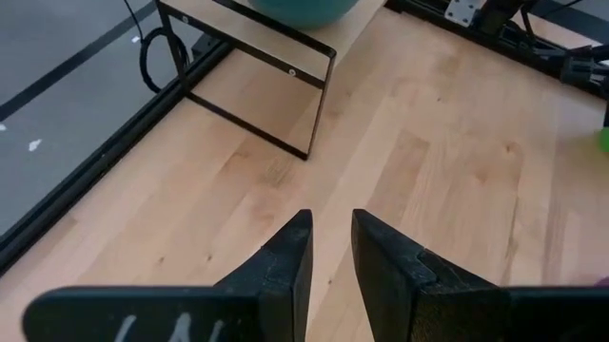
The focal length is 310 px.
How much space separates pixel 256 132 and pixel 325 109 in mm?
114

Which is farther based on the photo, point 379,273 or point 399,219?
point 399,219

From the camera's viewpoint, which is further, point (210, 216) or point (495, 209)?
point (495, 209)

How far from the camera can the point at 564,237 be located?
421mm

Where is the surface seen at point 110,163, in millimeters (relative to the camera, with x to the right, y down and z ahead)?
(-244, -12, 379)

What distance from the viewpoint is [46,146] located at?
125.8 cm

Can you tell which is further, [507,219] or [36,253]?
[507,219]

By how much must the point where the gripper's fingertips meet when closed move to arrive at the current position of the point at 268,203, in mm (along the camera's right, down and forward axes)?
(-58, 19, 277)

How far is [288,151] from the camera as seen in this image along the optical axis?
1.396ft

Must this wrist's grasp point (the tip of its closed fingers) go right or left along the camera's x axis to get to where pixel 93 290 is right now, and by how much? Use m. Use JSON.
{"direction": "left", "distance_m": 0.034}

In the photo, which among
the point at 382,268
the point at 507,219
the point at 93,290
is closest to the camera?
the point at 93,290

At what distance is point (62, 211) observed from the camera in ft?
1.129

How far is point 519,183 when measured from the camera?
1.488 feet

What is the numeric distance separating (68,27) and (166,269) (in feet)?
6.104

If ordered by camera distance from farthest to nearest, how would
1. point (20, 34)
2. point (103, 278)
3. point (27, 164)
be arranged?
point (20, 34) > point (27, 164) > point (103, 278)

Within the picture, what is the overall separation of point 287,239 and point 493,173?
0.472m

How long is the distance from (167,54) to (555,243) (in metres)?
1.627

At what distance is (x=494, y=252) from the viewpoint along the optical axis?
1.301 feet

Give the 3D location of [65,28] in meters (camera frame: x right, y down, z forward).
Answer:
(-1.244, -0.747, 1.566)

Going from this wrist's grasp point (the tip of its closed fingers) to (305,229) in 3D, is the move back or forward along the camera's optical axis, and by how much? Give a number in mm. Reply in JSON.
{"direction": "back", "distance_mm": 22}

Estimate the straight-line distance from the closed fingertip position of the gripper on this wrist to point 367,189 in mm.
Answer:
314

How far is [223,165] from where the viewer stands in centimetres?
40.4

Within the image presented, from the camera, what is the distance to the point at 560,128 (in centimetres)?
52.1

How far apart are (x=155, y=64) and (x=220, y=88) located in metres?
1.225

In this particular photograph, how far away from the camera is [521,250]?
1.320 feet

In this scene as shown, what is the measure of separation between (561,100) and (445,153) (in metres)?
0.291

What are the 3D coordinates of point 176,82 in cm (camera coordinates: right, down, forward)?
(-18.6, -13.1, 43.7)
